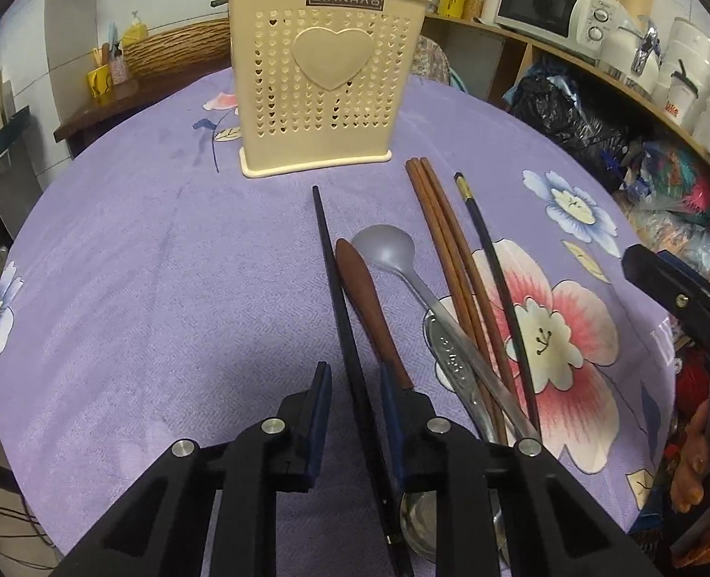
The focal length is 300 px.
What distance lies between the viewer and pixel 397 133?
29.5cm

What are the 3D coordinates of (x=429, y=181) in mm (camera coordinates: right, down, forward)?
(62, -90, 236)

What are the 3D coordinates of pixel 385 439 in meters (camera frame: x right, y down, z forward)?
(0.013, 0.065, 0.117)

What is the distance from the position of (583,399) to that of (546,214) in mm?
184

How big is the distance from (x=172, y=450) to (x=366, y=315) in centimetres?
10.7

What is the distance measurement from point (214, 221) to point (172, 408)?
126mm

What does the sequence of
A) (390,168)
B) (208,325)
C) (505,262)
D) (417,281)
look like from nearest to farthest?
(208,325)
(417,281)
(505,262)
(390,168)

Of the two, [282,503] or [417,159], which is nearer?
[282,503]

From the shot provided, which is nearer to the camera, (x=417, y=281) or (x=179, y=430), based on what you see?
(x=179, y=430)

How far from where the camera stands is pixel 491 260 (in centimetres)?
18.8

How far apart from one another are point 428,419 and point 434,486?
0.82 inches

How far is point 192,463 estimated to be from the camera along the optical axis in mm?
58

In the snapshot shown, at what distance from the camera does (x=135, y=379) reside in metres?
0.115

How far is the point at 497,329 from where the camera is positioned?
0.509 ft

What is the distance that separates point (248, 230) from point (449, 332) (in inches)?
5.37

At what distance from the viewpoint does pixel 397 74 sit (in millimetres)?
186

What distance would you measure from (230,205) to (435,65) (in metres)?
0.862

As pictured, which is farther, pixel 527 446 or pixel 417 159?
pixel 417 159

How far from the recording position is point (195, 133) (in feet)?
0.874

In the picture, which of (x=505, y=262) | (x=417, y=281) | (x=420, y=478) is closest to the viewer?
(x=420, y=478)

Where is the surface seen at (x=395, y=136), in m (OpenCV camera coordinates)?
(0.043, -0.163, 0.290)

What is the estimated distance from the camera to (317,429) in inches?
3.21

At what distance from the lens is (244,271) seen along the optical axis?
16.2 centimetres
